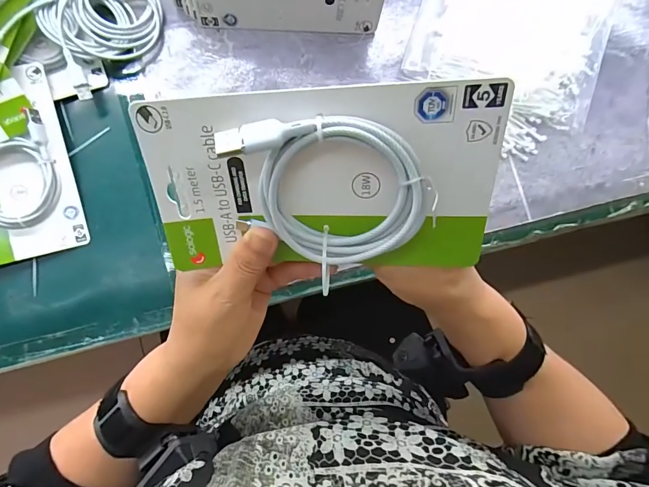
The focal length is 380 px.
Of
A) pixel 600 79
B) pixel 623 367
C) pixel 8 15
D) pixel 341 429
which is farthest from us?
pixel 623 367

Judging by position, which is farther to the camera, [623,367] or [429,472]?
[623,367]

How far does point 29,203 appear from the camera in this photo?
341 millimetres

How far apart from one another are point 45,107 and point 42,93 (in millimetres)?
14

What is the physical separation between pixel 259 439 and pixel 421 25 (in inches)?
16.32

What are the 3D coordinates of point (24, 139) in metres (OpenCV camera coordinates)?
(-0.281, -0.097, 0.337)

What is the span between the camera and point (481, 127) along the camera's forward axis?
180mm

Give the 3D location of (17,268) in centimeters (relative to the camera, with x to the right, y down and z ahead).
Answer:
(-29.4, 2.4, 34.3)

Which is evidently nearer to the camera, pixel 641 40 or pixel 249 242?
pixel 249 242

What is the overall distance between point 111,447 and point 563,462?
0.317 meters

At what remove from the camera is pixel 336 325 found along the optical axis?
0.607 m

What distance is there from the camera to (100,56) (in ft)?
1.179

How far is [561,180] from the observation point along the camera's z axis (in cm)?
40.5

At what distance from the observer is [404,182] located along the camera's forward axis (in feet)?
0.603

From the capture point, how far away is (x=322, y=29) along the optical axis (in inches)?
15.44

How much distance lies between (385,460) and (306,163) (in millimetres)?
178

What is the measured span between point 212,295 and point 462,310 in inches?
6.33

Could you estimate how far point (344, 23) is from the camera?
38.8 centimetres

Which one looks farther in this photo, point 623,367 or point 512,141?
point 623,367

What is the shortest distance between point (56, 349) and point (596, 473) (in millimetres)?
449

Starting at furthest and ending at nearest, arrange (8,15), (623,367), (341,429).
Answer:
1. (623,367)
2. (8,15)
3. (341,429)

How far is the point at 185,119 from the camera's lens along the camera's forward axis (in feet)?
0.615

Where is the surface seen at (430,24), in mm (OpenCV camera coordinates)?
(109, -230, 408)
